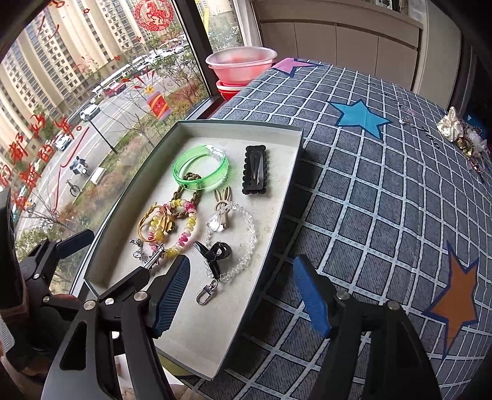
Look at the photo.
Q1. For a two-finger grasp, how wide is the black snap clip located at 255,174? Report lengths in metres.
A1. It measures about 0.028 metres.

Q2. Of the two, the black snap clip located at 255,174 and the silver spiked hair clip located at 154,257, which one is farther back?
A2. The black snap clip.

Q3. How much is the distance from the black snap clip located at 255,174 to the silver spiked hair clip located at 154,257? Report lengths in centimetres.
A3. It's about 15.4 centimetres.

